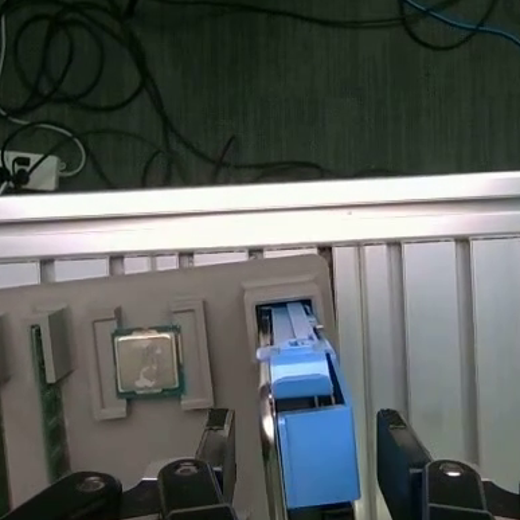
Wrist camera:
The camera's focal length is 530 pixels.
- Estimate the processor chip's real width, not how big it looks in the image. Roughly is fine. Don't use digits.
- Thirty-six millimetres.
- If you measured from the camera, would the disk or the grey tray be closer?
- The disk.
